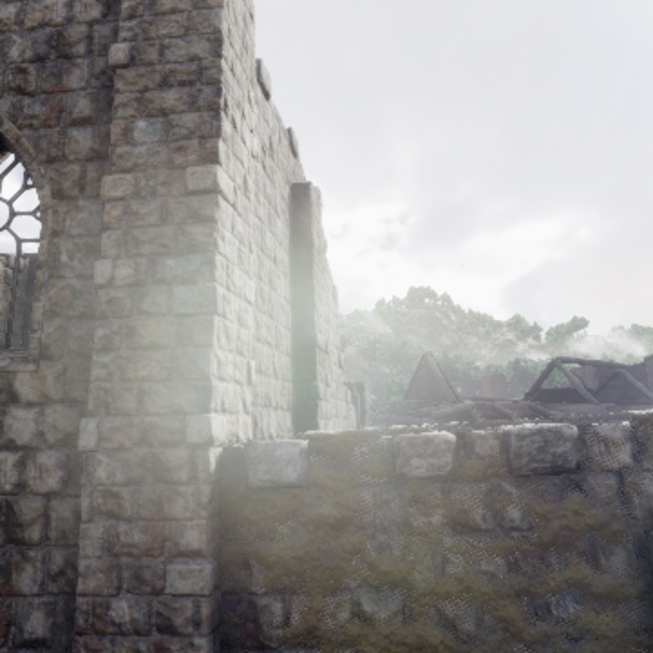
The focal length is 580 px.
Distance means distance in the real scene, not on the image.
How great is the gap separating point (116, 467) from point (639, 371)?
59.9 metres

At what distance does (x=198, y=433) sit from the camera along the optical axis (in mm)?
5749

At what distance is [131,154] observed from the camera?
6462mm

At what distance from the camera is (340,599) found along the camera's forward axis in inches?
220

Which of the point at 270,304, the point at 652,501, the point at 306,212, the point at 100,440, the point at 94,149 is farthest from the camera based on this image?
the point at 306,212

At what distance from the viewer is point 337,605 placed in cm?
558

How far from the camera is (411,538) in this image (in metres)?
5.57

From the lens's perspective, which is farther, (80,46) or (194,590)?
(80,46)

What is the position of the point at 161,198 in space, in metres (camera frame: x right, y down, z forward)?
(-1.79, -1.41, 6.31)

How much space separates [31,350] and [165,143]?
2.75 meters

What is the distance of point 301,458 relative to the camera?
5.83 m

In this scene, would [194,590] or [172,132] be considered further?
[172,132]

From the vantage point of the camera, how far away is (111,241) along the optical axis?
6.30m

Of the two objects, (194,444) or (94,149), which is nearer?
(194,444)

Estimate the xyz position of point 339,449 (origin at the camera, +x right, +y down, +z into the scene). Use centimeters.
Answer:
(13, 121, 582)

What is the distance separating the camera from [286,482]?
5.82m

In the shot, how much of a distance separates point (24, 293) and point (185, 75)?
44.9 ft

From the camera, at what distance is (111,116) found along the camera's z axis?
22.9 ft

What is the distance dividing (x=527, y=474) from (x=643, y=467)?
106 cm

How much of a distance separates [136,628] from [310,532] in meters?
1.78

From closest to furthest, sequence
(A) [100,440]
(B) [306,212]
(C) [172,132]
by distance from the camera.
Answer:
1. (A) [100,440]
2. (C) [172,132]
3. (B) [306,212]

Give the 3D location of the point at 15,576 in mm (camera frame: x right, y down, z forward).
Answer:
(-3144, 2512, 6094)

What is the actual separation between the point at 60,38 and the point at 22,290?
12.2m
